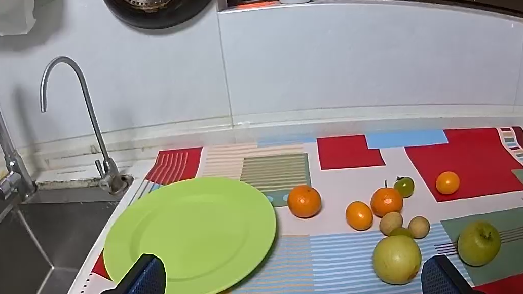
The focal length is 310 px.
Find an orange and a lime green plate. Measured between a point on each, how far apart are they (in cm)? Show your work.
Orange: at (303, 200), depth ≈ 37.5 cm
Lime green plate: at (211, 230), depth ≈ 37.1 cm
Gap in the image plane ≈ 12.0 cm
Depth gap = 37.5 - 37.1 = 0.4 cm
Distance = √(gap in the image plane² + depth gap²) = √(12.0² + 0.4²) = 12.0 cm
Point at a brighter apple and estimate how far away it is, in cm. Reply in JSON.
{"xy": [478, 241], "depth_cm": 27.4}
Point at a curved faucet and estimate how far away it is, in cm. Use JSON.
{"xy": [112, 182], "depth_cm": 48.6}
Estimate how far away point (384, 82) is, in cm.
52.0
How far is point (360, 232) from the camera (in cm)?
36.0
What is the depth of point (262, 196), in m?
0.40
